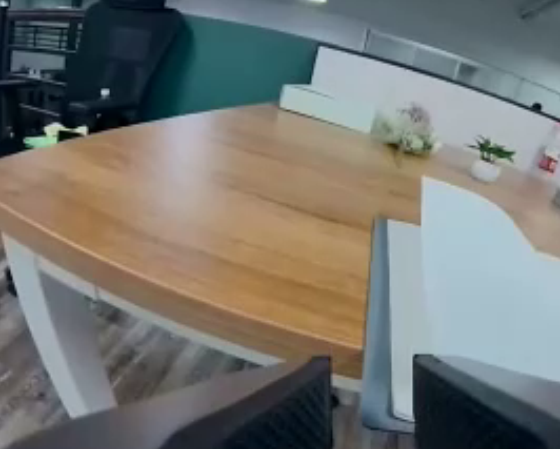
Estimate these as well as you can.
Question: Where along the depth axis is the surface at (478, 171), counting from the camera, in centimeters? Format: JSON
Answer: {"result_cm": 54.6}

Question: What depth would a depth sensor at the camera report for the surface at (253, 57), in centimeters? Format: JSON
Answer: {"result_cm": 109.6}

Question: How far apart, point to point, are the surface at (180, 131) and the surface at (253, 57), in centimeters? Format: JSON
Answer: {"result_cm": 81.3}

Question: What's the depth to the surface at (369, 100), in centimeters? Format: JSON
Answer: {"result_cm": 98.7}

